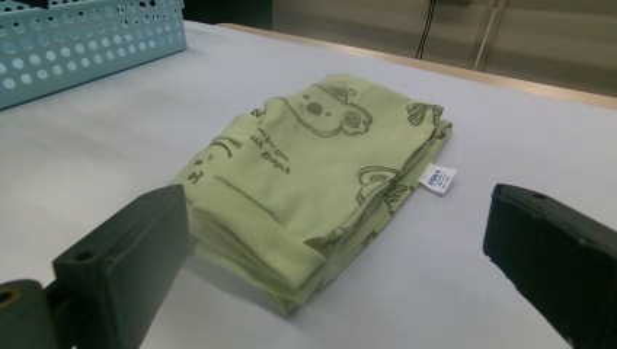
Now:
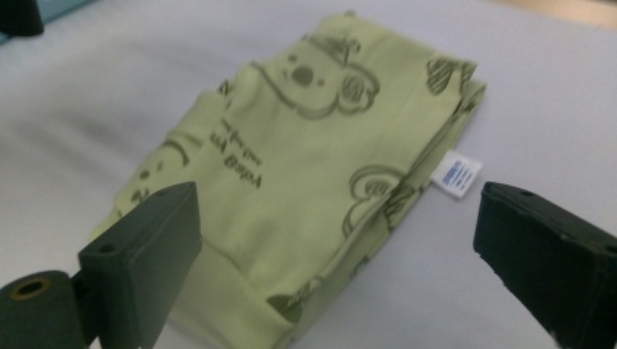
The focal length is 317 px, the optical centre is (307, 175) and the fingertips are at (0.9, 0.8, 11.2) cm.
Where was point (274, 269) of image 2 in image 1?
[305, 224]
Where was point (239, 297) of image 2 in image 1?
[280, 240]
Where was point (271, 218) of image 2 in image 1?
[300, 193]
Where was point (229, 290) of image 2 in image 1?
[272, 234]
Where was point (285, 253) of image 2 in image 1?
[314, 214]
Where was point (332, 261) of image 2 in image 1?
[351, 218]
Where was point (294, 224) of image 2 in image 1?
[318, 198]
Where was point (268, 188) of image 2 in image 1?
[295, 175]
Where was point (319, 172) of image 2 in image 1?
[333, 168]
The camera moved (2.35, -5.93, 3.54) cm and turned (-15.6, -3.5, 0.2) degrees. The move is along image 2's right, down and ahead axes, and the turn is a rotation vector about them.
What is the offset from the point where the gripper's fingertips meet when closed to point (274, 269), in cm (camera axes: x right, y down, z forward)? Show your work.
Same point in image 1: (305, 224)
Lens distortion: small
Without the rotation = (305, 224) rotated by (15.6, 3.5, -0.2) degrees = (324, 137)
Disparity in y = 137 - 269 = -132 px
Pixels from centre = 137 - 175 = -38 px
Depth = (focal length × move down - pixels from centre × move ahead) / disparity = (317 × (-5.93) - (-38) × 3.54) / (-132) = (-1879.81 - (-134.52)) / (-132) = -1745.29 / (-132) = 13.2 cm
Right of the camera = (x - centre x) × depth / focal length = (274 - 307) × 13.2 / 317 = -1.4 cm
Down from the camera = (y - centre y) × depth / focal length = (269 - 175) × 13.2 / 317 = 3.9 cm
From the fingertips = (right, down, depth) - fingertips = (-1.4, 3.9, 13.2) - (0.9, 0.8, 11.2) = (-2.3, 3.1, 2.0) cm
Is that point where the fingertips would close? no
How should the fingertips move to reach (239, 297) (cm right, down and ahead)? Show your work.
Same point in image 1: (280, 240)
Lens distortion: small
Without the rotation = (280, 240) rotated by (15.6, 3.5, -0.2) degrees = (300, 153)
Disparity in y = 153 - 297 = -144 px
Pixels from centre = 153 - 175 = -22 px
Depth = (focal length × move down - pixels from centre × move ahead) / disparity = (317 × (-5.93) - (-22) × 3.54) / (-144) = (-1879.81 - (-77.88)) / (-144) = -1801.93 / (-144) = 12.5 cm
Right of the camera = (x - centre x) × depth / focal length = (239 - 307) × 12.5 / 317 = -2.7 cm
Down from the camera = (y - centre y) × depth / focal length = (297 - 175) × 12.5 / 317 = 4.8 cm
From the fingertips = (right, down, depth) - fingertips = (-2.7, 4.8, 12.5) - (0.9, 0.8, 11.2) = (-3.6, 4.0, 1.3) cm
Is that point where the fingertips would close? no
